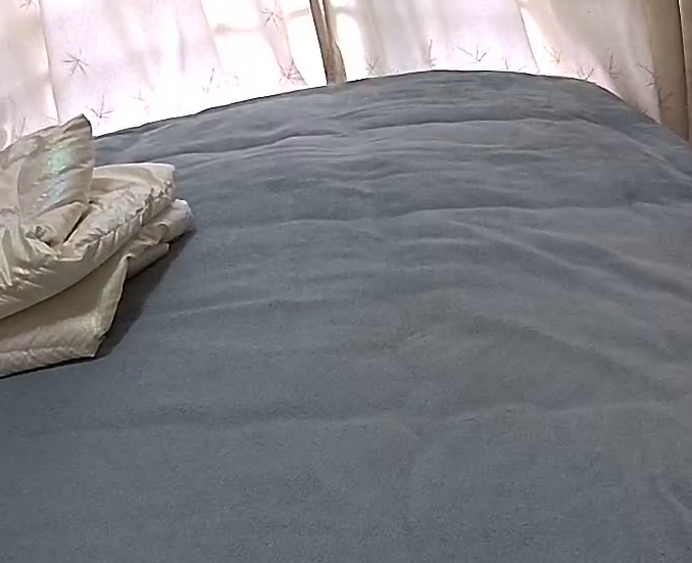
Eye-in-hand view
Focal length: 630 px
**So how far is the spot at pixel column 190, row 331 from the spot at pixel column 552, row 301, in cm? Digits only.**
31.5

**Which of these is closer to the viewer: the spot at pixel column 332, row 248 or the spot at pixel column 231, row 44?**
spot at pixel column 332, row 248

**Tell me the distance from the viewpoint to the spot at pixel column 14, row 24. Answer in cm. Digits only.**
131.2

